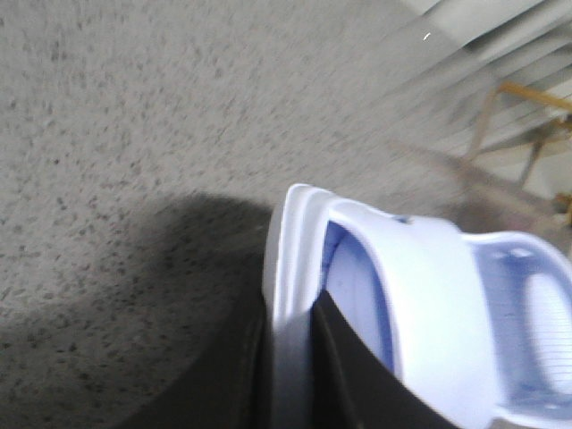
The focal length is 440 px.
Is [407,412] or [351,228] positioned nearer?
[407,412]

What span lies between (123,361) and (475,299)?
13.5 centimetres

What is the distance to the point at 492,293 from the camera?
236 millimetres

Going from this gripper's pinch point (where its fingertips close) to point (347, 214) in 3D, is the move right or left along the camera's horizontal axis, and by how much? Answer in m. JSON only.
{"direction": "right", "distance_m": 0.020}

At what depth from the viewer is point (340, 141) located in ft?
1.062

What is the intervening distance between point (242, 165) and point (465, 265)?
4.67 inches

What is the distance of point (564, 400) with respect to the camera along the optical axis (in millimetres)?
208

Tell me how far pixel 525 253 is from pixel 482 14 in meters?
0.550

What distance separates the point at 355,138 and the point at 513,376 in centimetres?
19.2

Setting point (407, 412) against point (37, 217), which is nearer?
point (407, 412)

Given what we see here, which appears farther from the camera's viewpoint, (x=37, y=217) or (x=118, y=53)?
(x=118, y=53)

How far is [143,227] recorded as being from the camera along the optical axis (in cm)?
17.7

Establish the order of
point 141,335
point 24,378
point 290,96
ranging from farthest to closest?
point 290,96 > point 141,335 > point 24,378

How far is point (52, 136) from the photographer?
0.538 ft

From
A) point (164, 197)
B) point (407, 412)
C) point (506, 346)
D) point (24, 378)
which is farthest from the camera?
point (506, 346)

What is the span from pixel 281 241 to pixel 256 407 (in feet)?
0.138

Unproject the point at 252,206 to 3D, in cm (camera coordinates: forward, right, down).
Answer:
(22.8, -1.8, 0.5)

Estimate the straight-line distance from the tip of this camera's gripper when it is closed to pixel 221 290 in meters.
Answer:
0.083

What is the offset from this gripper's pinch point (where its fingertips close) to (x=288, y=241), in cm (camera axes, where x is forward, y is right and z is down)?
(0.2, 0.1, -2.1)

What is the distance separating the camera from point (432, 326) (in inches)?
6.08

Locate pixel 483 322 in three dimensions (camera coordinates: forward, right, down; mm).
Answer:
(178, 79, 50)

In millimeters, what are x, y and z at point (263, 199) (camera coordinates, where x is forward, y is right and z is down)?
(236, -13, 2)

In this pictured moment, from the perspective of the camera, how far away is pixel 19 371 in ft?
0.426

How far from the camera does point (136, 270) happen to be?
16.8 centimetres

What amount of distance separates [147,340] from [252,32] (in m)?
0.208

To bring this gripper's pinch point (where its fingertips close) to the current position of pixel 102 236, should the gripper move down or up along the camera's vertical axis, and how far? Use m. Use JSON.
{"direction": "up", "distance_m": 0.018}

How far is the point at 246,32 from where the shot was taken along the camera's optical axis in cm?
28.5
